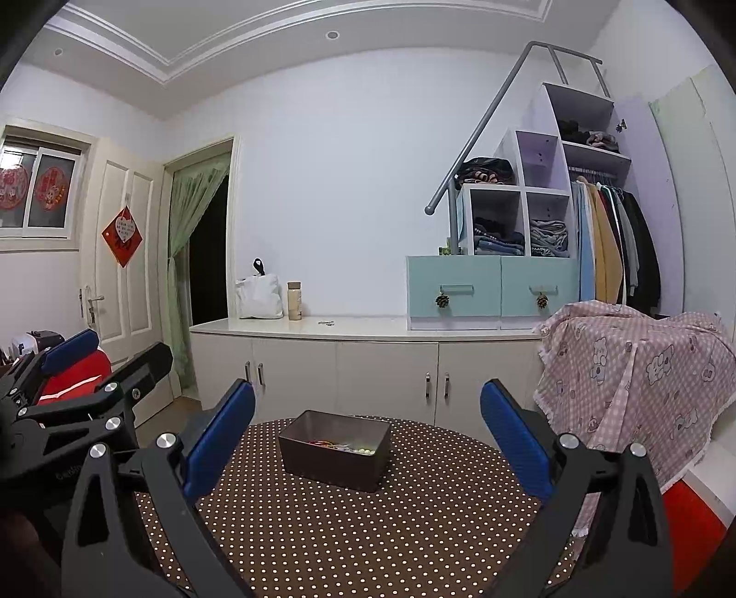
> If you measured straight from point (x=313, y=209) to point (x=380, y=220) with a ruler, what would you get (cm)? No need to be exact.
About 37 centimeters, straight-line.
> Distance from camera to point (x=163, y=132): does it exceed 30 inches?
yes
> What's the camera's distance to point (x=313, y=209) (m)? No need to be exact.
It's 1.48 meters away.
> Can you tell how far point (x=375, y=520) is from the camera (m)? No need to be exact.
It's about 0.26 meters away.
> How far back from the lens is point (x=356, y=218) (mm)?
Approximately 1439 millimeters.
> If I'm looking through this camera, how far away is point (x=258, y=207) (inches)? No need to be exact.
Point (x=258, y=207) sits about 61 inches away.
